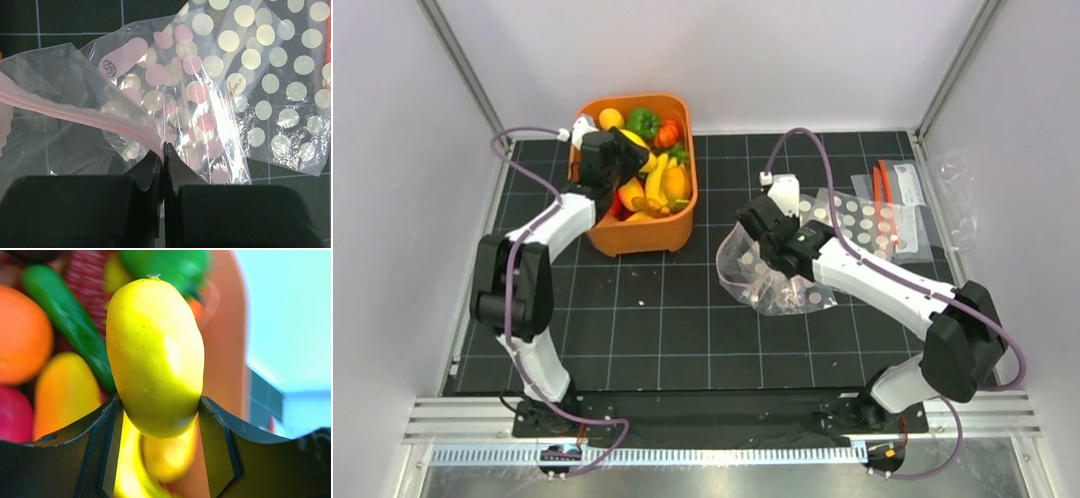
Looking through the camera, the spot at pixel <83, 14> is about 26.6 cm away.
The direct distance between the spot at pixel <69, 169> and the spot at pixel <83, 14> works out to 21.0 cm.
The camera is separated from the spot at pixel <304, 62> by 29.9 cm.
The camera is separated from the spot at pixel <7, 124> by 26.7 cm.
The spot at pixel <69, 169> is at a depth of 27.8 cm.
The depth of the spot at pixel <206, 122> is 28.1 cm.
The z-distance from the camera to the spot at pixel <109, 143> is 28.2 cm.
